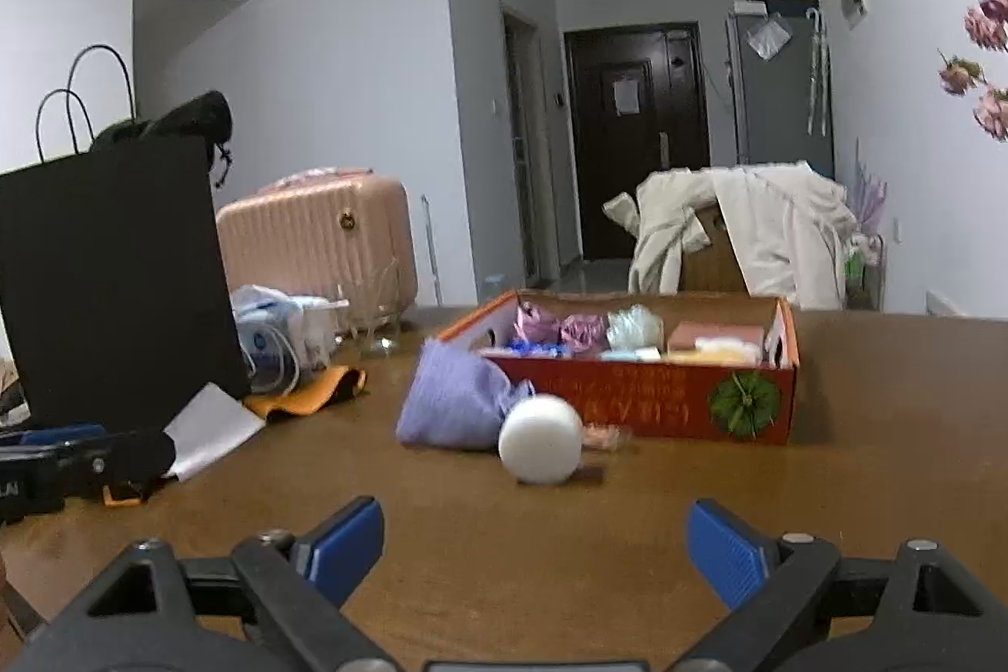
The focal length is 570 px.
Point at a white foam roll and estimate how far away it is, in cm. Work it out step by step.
Location: (542, 433)
Opposite edges: (540, 395), (540, 484)
Apparent size = 484 − 395 = 89 px
True size ≈ 6.5 cm
Distance = focal length × true size / apparent size = 570 × 6.5 / 89 = 41.6 cm
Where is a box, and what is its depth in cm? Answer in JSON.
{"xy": [661, 398], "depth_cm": 44.9}
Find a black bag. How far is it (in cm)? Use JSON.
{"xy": [106, 263], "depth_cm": 43.4}
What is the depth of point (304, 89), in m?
2.949
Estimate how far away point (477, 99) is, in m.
3.006
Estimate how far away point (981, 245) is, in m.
1.018
